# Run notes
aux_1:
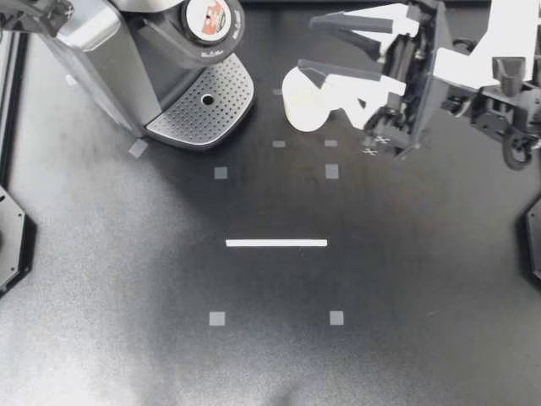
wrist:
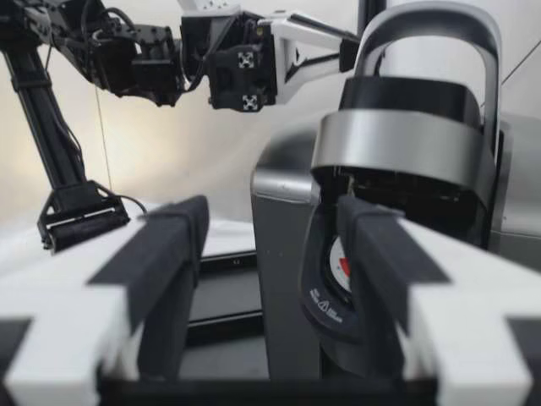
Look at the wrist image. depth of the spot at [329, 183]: 35.2 centimeters
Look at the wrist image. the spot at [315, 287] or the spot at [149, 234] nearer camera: the spot at [149, 234]
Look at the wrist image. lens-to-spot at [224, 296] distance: 72.8 centimeters
